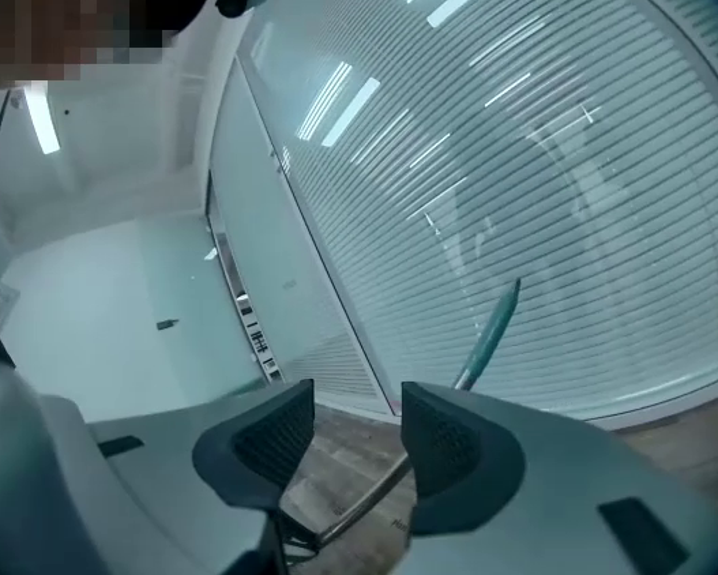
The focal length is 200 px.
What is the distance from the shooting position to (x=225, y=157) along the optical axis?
1174 millimetres

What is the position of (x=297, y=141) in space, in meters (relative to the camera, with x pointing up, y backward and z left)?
(0.523, -0.618, 0.216)

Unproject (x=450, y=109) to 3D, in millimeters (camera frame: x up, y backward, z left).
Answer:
(350, -310, -186)

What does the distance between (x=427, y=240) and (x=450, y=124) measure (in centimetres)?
24.8

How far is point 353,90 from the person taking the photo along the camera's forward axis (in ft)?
1.378

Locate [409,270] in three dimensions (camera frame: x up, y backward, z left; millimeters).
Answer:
(41, -494, -123)

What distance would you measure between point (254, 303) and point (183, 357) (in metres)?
1.362

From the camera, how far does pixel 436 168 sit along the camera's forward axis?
37.5 centimetres

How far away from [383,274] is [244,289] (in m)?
1.357

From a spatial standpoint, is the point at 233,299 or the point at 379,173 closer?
the point at 379,173

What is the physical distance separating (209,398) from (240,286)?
1.331 metres

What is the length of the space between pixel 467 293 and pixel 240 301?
2443 mm

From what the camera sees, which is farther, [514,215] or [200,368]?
[200,368]

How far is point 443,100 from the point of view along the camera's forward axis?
0.309 meters

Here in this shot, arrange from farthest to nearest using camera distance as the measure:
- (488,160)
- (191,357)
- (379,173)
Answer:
(191,357), (379,173), (488,160)

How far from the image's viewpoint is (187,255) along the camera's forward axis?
6.639ft

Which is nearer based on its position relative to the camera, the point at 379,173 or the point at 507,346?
the point at 507,346

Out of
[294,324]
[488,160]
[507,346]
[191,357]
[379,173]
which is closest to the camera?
[488,160]

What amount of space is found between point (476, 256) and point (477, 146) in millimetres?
214

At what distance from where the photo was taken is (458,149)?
33.2cm

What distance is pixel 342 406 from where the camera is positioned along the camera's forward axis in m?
0.906

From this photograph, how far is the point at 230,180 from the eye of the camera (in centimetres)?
117.9

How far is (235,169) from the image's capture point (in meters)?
1.084
